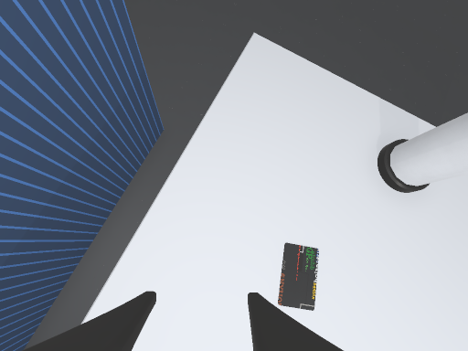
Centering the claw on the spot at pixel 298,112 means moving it 13 cm right and 14 cm up.
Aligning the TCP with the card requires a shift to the right.
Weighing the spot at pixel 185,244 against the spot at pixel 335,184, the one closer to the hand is the spot at pixel 185,244.
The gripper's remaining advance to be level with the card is 26 cm.
